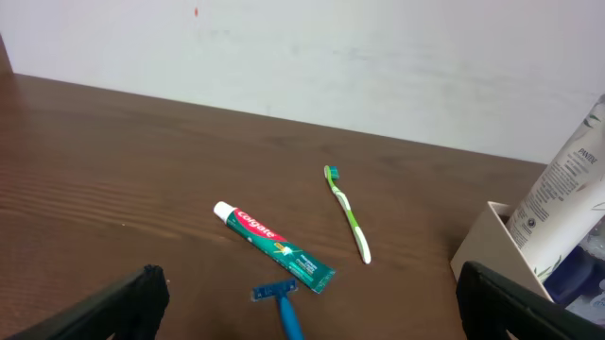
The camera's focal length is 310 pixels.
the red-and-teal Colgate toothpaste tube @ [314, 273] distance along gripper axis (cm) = 14.9
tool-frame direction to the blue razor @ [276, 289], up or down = down
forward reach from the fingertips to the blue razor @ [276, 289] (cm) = 13.3
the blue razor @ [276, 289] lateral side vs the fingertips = left
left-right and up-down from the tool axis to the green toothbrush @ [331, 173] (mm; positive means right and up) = 38, -130
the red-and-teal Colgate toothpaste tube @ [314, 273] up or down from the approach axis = down
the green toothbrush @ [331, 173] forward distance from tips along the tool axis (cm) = 33.3
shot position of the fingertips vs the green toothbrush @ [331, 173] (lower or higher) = lower
